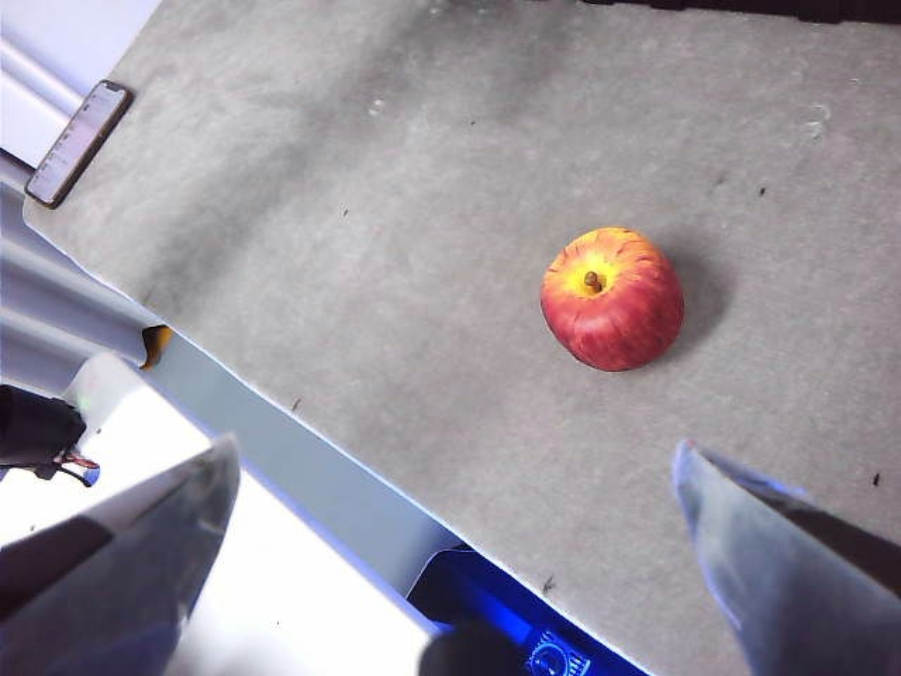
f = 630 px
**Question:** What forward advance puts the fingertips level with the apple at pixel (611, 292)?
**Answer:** ~183 millimeters

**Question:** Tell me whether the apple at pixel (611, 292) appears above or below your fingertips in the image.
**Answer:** above

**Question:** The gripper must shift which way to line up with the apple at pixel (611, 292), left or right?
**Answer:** right

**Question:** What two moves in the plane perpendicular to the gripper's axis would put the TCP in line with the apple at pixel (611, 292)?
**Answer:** right by 74 millimeters, then down by 20 millimeters

